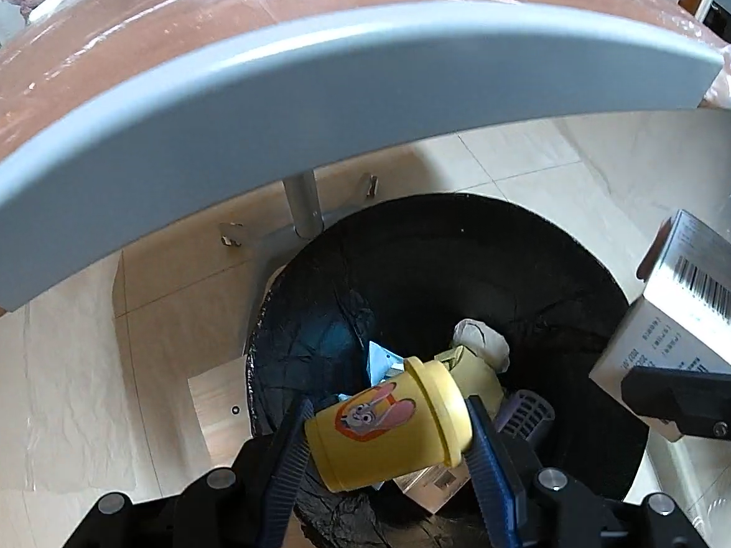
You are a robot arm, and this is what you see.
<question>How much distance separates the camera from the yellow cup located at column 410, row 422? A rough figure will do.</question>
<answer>4 inches.</answer>
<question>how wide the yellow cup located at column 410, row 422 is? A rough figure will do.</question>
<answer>1 inch.</answer>
